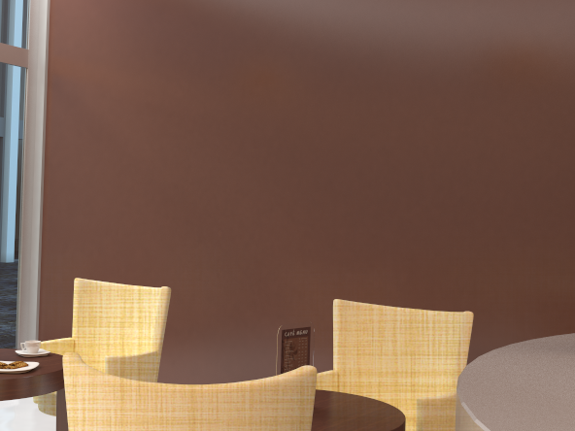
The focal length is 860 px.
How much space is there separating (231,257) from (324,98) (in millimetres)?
1263

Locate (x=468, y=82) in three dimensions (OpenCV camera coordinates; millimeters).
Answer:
(1027, -752, 4867)

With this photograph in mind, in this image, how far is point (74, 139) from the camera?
6.59 meters

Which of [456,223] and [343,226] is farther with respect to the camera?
[343,226]

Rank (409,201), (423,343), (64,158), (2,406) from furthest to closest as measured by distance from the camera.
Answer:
(64,158), (2,406), (409,201), (423,343)

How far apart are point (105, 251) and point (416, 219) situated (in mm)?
2523

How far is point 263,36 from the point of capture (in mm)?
5749

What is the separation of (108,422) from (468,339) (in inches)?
80.5

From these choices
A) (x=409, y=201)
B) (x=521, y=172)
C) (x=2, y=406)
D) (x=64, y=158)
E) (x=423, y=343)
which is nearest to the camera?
(x=423, y=343)

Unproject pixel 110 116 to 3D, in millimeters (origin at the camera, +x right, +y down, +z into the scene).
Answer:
(-1324, -737, 6426)

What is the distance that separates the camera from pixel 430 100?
5.02 meters

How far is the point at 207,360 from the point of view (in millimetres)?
5953

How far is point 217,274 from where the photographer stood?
5.92m

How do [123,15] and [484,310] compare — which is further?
[123,15]

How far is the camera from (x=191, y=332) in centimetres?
603

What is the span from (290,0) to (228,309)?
2.11 m

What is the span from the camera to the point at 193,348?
6.02 metres

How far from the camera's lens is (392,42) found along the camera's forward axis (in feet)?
17.0

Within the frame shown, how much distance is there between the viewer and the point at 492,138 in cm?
476

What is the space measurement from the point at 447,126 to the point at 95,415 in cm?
320

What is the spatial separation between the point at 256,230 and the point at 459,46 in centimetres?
181

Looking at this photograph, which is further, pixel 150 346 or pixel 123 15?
pixel 123 15

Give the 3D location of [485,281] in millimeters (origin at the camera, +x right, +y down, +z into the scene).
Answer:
(1096, 368, 4776)
